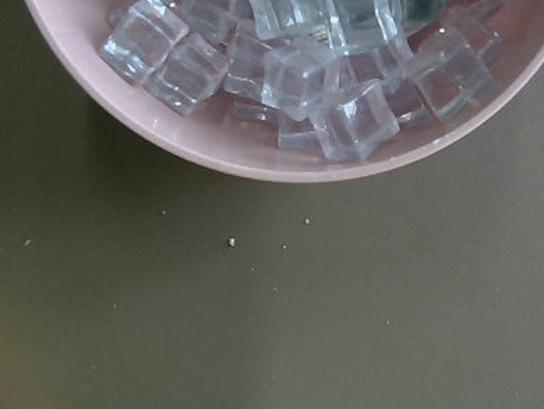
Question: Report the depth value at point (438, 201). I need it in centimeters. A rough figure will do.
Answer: 31

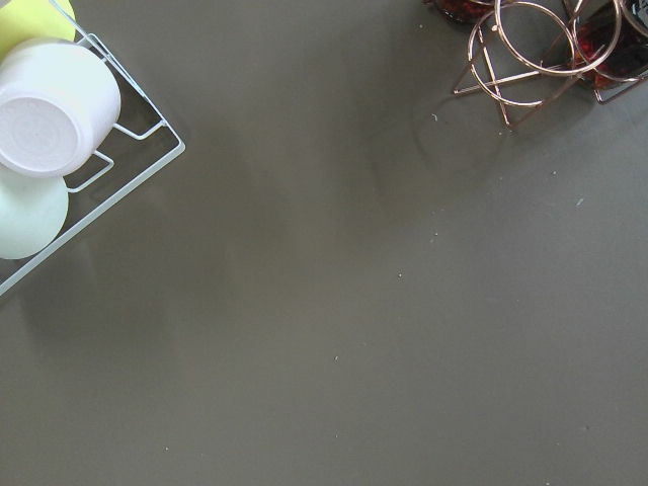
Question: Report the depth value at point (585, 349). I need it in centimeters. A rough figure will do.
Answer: 40

